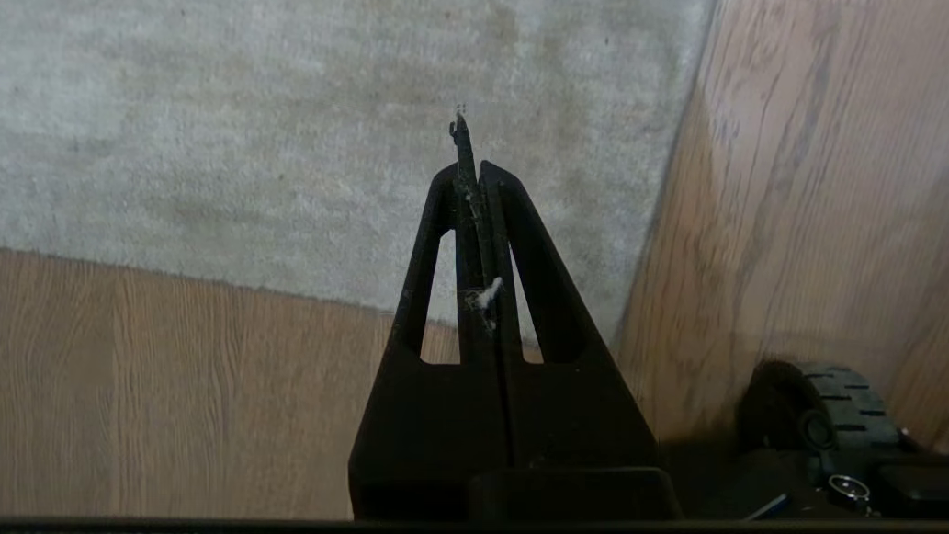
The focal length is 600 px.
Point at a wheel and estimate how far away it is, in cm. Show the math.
Position in the image: (809, 408)
Edges: (740, 405), (885, 408)
Size in pixels = √((885 - 740)² + (408 - 405)²) = 145 px
True size ≈ 12.5 cm
Distance = focal length × true size / size in pixels = 600 × 12.5 / 145 = 51.7 cm
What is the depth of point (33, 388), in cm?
62.5
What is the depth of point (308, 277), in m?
0.564
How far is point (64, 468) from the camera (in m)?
0.647
